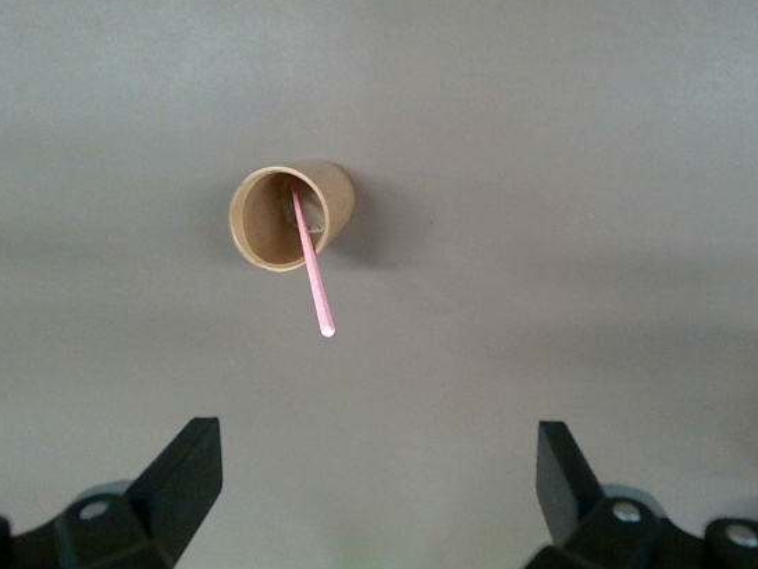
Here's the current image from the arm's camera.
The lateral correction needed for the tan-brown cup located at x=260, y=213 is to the left.
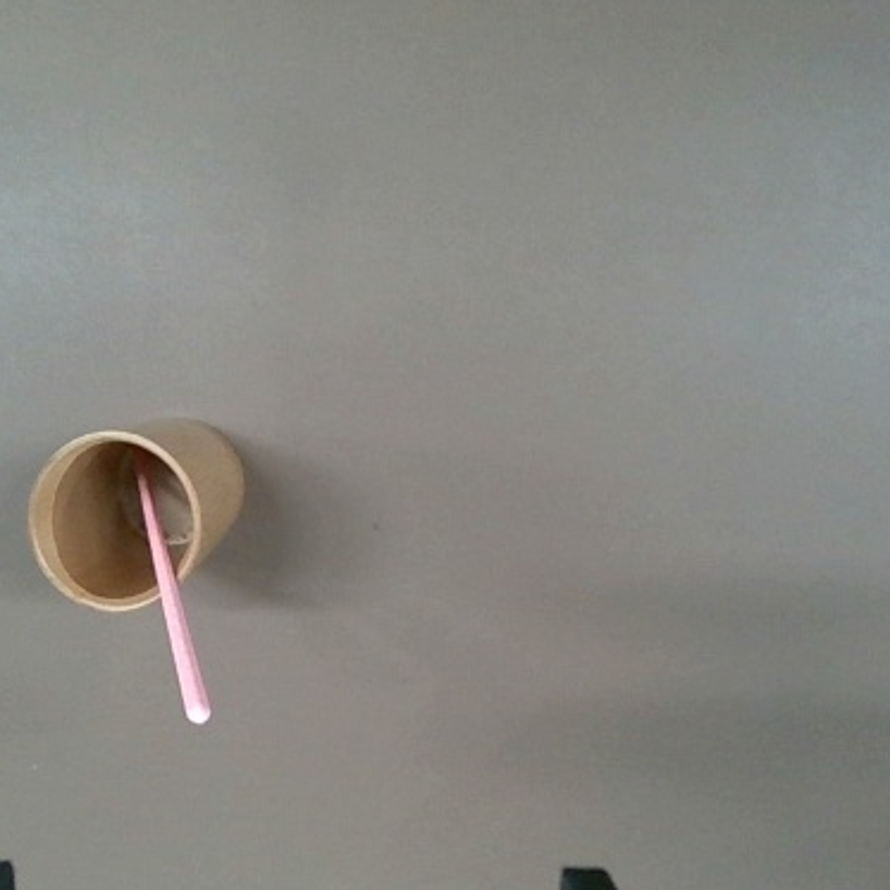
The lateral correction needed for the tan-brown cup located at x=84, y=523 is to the left.
